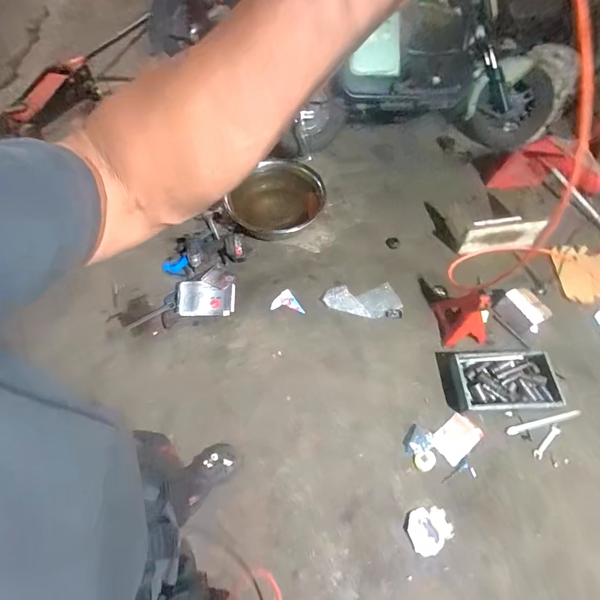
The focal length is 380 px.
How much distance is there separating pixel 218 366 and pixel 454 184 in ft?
4.934

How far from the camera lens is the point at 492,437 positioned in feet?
4.364

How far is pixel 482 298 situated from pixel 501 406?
384 millimetres

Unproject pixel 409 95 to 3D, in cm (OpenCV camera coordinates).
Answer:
(50.9, -94.8, 176.9)

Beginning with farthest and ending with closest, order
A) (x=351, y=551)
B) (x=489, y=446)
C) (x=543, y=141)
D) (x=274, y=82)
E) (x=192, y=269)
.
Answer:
(x=543, y=141) > (x=192, y=269) > (x=489, y=446) > (x=351, y=551) > (x=274, y=82)

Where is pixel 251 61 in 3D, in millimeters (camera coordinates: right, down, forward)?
(-27, -132, 211)

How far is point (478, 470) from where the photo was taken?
1308 mm

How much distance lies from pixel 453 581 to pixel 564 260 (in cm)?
128.9

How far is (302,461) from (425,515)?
1.392 ft

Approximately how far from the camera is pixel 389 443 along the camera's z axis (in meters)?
1.348

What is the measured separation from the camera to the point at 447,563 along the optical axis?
3.837 ft

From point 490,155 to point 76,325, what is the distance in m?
2.046

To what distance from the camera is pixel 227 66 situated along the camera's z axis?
0.710 feet

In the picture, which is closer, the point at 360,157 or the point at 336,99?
the point at 336,99

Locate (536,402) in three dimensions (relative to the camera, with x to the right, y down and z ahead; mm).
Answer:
(809, 349, 1306)

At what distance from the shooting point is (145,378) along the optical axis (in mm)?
1401

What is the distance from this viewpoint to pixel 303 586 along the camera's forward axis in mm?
1160

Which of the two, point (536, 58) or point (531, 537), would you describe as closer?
point (531, 537)

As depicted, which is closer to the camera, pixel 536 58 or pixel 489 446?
pixel 489 446

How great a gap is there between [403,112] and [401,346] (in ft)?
3.940

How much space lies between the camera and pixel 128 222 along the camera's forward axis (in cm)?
26.4

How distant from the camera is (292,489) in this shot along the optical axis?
128.6 cm

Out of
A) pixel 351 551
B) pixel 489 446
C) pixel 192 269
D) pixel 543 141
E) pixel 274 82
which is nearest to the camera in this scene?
pixel 274 82
